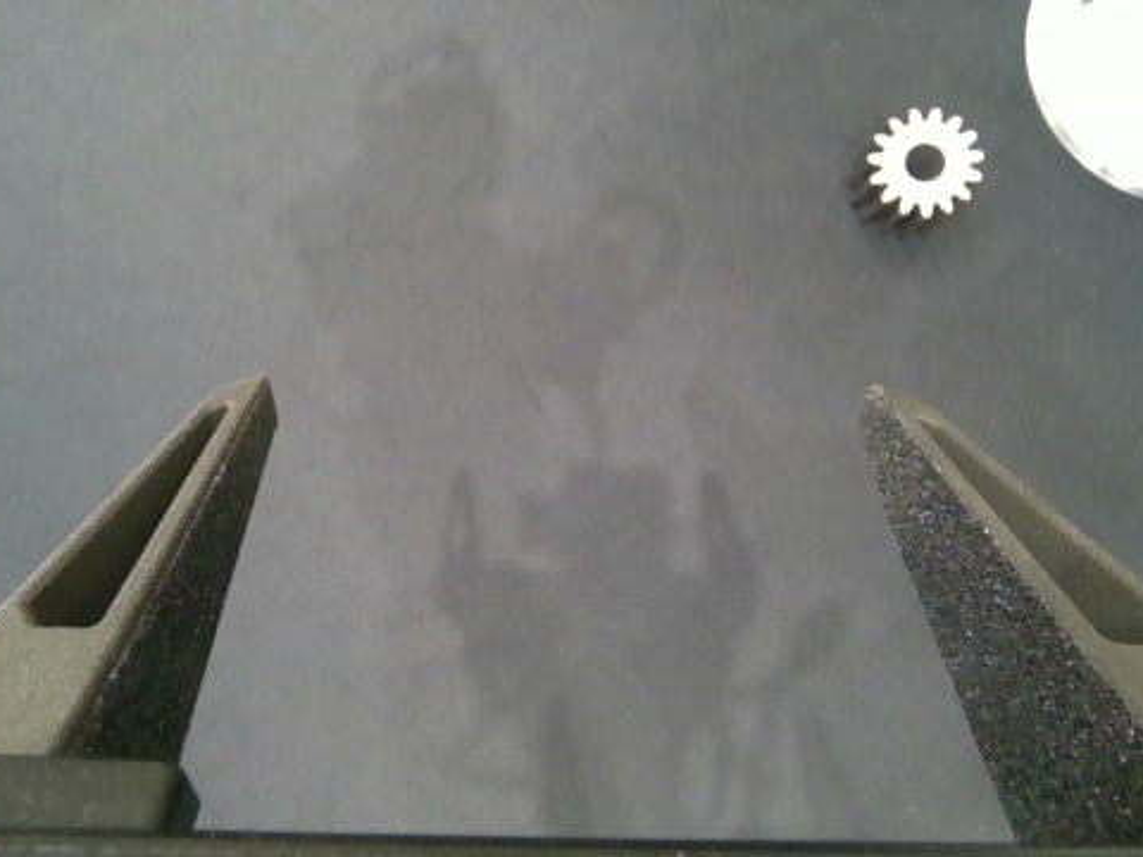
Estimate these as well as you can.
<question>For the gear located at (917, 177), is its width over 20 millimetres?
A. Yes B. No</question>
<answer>A</answer>
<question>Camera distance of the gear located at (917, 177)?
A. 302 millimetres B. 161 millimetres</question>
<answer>A</answer>
